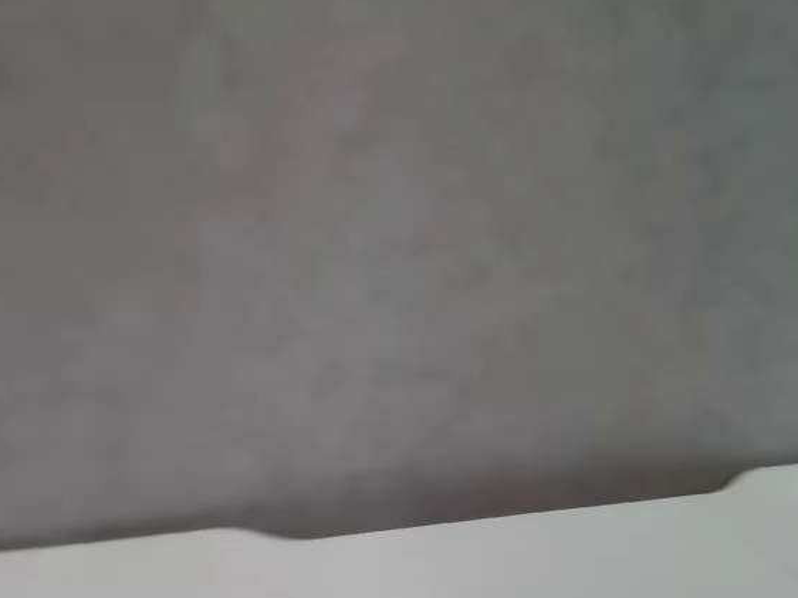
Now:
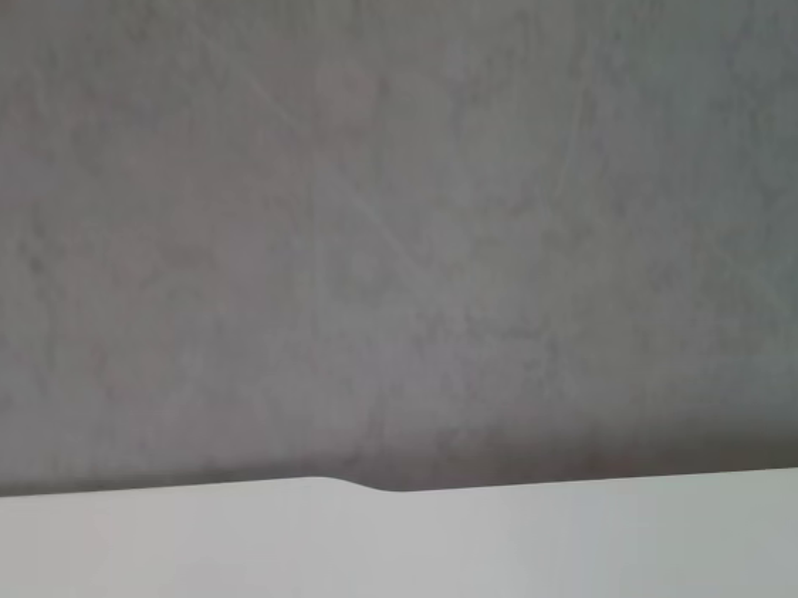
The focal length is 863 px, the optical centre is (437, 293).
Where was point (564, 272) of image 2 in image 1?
[459, 314]
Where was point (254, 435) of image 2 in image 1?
[149, 492]
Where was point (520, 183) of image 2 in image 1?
[410, 229]
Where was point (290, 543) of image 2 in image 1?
out of view
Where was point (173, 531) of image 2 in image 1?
out of view
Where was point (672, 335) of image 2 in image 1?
[569, 372]
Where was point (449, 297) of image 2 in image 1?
[345, 343]
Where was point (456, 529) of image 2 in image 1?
[357, 578]
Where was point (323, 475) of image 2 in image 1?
[223, 528]
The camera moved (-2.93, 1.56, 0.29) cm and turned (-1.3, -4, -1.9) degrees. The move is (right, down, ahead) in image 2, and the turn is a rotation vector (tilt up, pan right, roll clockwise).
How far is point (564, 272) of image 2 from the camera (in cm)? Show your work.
Match in image 1: (459, 314)
Lens distortion: small
Corrected for the turn = (459, 314) rotated by (1.3, 4, 1.9) degrees = (519, 296)
Shift in x = 519 - 564 = -45 px
Pixels from centre = 519 - 437 = 82 px
Depth = (focal length * move right - pixels from centre * move ahead) / shift = (863 * (-2.93) - 82 * 0.29) / (-45) = (-2528.59 - 23.78) / (-45) = -2552.37 / (-45) = 56.7 cm
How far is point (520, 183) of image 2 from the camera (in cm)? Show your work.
Match in image 1: (410, 229)
Lens distortion: small
Corrected for the turn = (410, 229) rotated by (1.3, 4, 1.9) degrees = (473, 209)
Shift in x = 473 - 520 = -47 px
Pixels from centre = 473 - 437 = 36 px
Depth = (focal length * move right - pixels from centre * move ahead) / shift = (863 * (-2.93) - 36 * 0.29) / (-47) = (-2528.59 - 10.44) / (-47) = -2539.03 / (-47) = 54.0 cm
